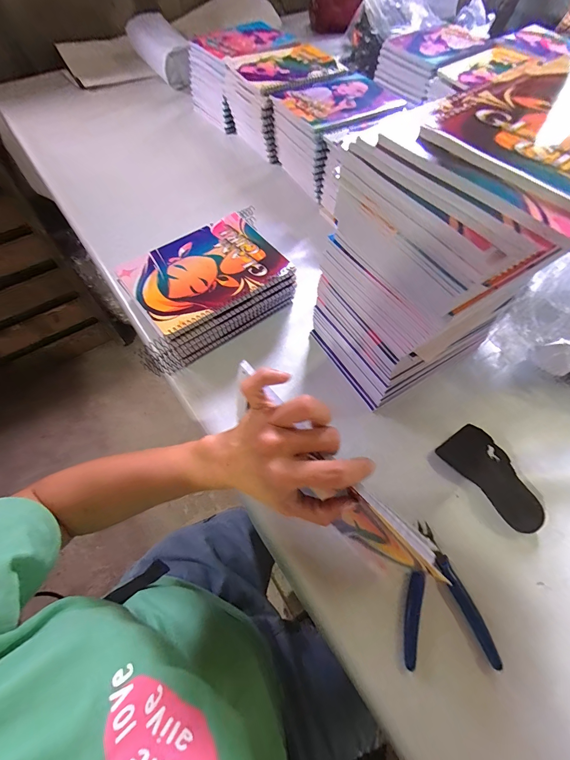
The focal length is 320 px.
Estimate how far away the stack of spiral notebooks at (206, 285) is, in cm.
46.5
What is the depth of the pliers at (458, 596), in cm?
32.0
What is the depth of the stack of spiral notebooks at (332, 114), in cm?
62.6
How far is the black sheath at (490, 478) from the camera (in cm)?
37.3
